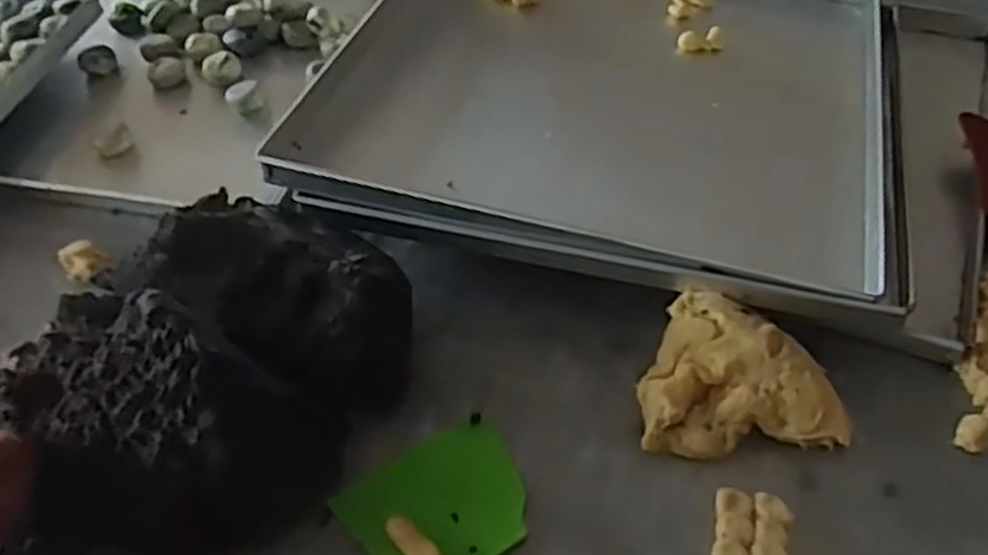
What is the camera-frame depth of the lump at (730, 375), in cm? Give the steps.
Edges: (638, 403), (843, 404)
True size parallel to the image plane ≈ 15.1 cm
Size in pixels = √((843 - 638)² + (404 - 403)²) = 205 px
Focal length ≈ 850 px
Distance = focal length · true size / size in pixels = 850 · 15.1 / 205 = 62.6 cm
